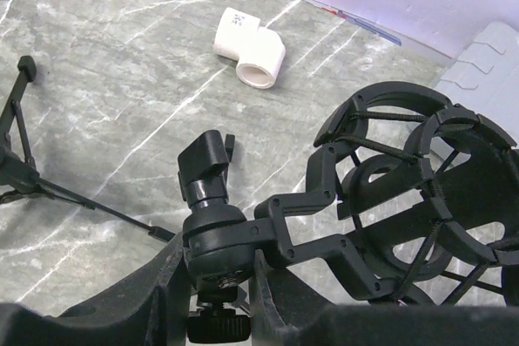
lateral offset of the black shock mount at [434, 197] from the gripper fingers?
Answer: Right: 6.6 cm.
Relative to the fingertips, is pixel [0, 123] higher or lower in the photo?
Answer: Higher.
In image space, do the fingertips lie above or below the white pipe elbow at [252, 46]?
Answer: Below.
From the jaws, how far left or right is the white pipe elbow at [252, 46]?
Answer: Right: 1.9 cm.
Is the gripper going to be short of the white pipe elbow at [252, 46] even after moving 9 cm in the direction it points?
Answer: Yes.
